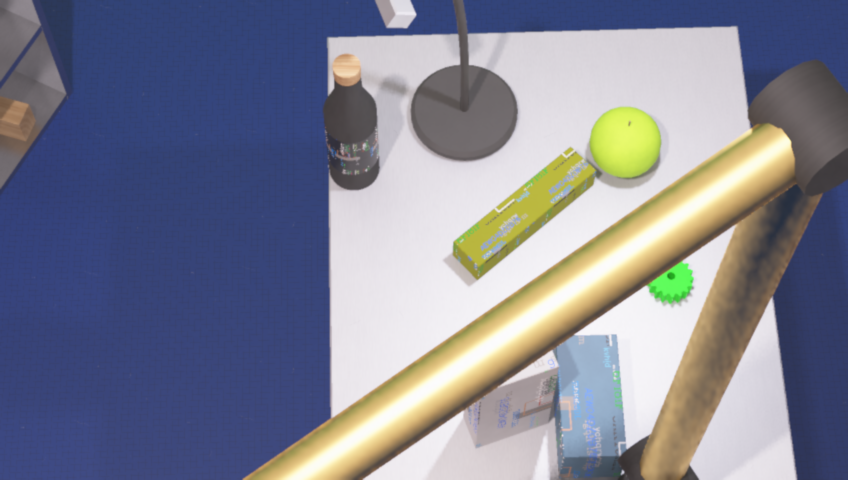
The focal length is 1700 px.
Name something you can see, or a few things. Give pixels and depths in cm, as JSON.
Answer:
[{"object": "box", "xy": [523, 213], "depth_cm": 195.0}]

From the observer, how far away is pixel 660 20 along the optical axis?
2.97m

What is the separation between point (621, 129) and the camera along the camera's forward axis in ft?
6.41

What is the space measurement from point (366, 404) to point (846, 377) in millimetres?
1710

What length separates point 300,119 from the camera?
2883 millimetres

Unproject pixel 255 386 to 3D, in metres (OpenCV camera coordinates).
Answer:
(-0.264, 0.230, 2.674)

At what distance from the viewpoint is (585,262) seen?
110.2 centimetres

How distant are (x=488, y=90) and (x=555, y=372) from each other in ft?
1.45

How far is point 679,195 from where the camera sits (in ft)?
3.60

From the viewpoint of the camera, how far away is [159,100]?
2.90m

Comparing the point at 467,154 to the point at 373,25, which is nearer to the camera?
the point at 467,154

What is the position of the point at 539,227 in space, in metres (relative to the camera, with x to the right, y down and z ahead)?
(0.134, -0.014, 1.976)

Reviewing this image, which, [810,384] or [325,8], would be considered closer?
[810,384]

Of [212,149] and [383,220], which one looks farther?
[212,149]

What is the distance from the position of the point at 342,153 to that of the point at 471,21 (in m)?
1.09

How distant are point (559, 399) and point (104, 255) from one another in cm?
117.2

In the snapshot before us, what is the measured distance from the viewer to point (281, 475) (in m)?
1.13

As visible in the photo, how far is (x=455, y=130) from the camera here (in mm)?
2020
